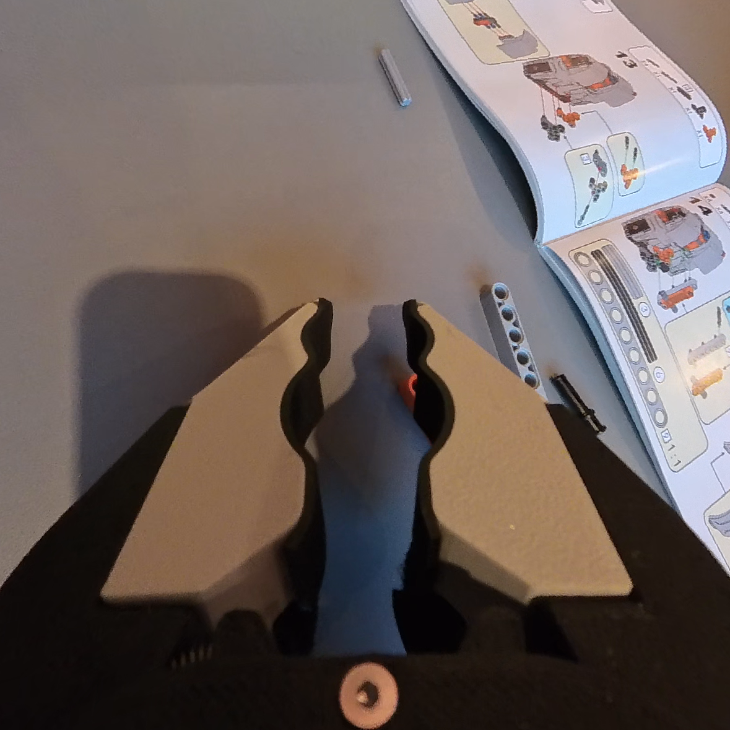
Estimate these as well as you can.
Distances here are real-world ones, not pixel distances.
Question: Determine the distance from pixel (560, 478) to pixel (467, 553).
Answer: 2.1 centimetres

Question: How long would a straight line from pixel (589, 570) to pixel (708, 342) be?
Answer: 17.8 centimetres

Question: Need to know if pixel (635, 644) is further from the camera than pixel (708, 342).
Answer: nope

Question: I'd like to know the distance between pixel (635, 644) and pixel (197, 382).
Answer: 11.6 centimetres

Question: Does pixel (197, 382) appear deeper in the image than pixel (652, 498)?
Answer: yep

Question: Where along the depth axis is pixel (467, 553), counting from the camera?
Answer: 6.9 centimetres

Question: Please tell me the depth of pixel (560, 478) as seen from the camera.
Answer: 7.9 centimetres

